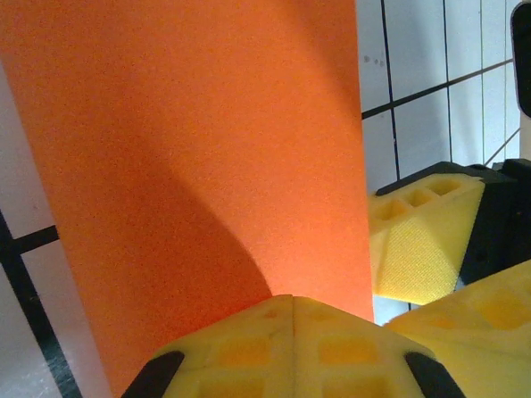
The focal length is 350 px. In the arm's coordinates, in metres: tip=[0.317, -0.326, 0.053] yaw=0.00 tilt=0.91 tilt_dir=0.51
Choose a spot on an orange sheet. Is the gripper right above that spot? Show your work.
Orange sheet: pixel (187, 99)
Where the gripper would land: (195, 278)
Offset right in the image ≈ -0.015 m
Offset up in the image ≈ 0.057 m
Image right, in the arm's axes = (cos(yaw), sin(yaw)) = (cos(0.00), sin(0.00)) = (1.000, 0.000)
Image up, in the arm's axes = (-sin(yaw), cos(yaw)) = (0.000, 1.000)
Move = offset right × image right + offset up × image up = -0.015 × (1.000, 0.000) + 0.057 × (0.000, 1.000) = (-0.015, 0.057) m
Goal = tip + move = (0.317, -0.326) + (-0.015, 0.057) = (0.302, -0.269) m
Length of the move = √((-0.015)² + 0.057²) = 0.059 m
Lined up (within 0.02 m)? 0.059 ≥ 0.02, so no
